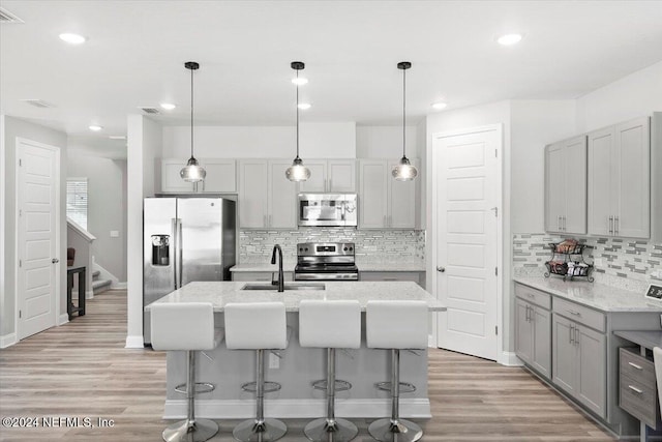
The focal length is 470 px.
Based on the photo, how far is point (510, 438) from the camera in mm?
3176

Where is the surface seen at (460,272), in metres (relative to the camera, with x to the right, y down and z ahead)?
(1.40, 0.56, 5.10)

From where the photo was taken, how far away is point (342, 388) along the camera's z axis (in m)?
3.28

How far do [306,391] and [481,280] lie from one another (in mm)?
2318

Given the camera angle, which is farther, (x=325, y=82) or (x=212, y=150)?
(x=212, y=150)

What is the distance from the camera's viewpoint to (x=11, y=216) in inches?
220

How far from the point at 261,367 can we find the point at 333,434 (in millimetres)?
673

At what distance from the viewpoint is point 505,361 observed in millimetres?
4727

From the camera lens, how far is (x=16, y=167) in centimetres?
565

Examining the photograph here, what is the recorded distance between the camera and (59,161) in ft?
21.2

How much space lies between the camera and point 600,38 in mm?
3162

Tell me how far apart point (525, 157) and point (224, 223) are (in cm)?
331

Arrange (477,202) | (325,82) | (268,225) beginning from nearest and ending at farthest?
(325,82), (477,202), (268,225)

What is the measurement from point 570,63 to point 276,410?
349 centimetres

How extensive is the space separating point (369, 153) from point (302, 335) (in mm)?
3600

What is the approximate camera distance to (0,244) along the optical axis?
17.8 ft

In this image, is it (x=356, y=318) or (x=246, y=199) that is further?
(x=246, y=199)

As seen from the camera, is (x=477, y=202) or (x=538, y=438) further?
(x=477, y=202)

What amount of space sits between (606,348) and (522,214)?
183cm

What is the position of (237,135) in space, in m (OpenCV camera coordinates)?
(-1.22, -1.12, 6.12)

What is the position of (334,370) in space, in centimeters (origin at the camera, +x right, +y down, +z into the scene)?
(2, 102, 323)

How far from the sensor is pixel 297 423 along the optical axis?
3.43m

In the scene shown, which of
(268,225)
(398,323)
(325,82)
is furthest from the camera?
(268,225)
